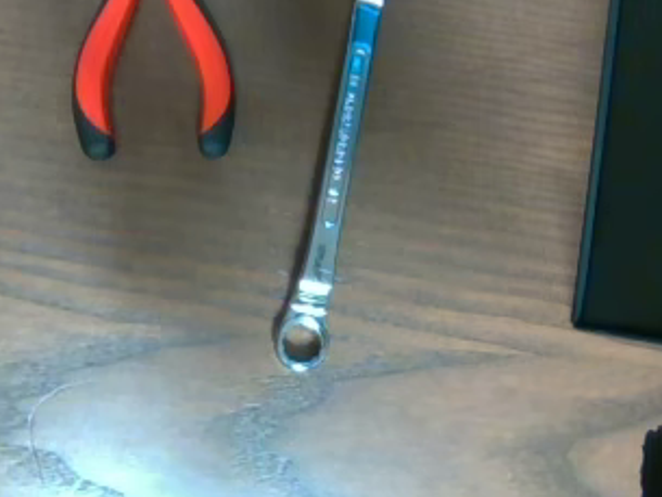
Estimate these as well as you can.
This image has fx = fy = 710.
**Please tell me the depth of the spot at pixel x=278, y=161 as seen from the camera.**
10.1 inches

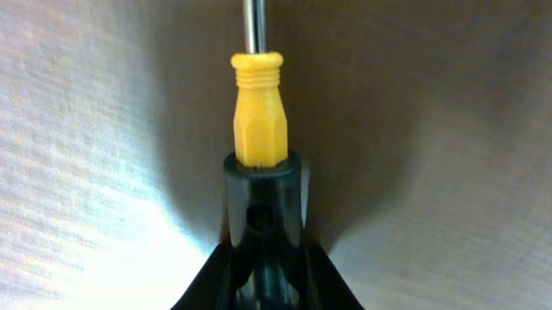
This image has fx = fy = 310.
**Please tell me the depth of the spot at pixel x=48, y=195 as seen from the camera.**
3.5 inches

